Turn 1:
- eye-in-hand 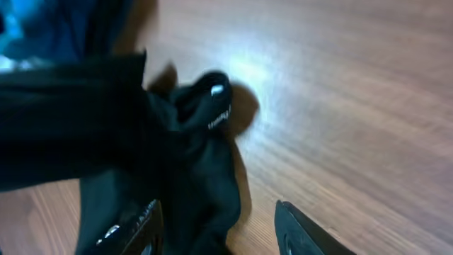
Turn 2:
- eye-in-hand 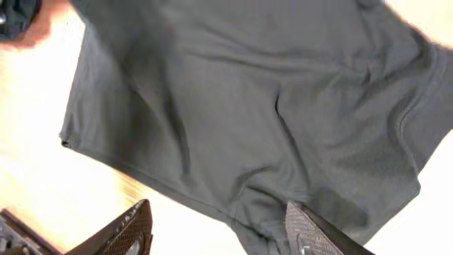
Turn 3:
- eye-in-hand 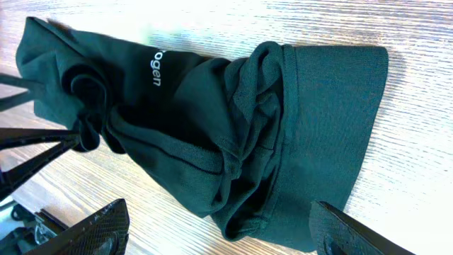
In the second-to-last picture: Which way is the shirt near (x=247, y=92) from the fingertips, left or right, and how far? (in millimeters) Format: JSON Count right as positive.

{"right_mm": 30}

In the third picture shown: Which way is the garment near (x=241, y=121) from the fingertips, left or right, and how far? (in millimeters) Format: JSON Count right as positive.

{"right_mm": 12}

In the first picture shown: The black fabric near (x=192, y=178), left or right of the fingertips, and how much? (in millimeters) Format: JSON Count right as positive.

{"right_mm": -39}

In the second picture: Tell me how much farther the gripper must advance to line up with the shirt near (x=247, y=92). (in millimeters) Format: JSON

{"answer_mm": 231}

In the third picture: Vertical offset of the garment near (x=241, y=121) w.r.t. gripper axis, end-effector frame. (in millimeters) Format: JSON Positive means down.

{"down_mm": -2}

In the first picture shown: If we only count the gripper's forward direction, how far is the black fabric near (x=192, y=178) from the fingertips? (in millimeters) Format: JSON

{"answer_mm": 148}

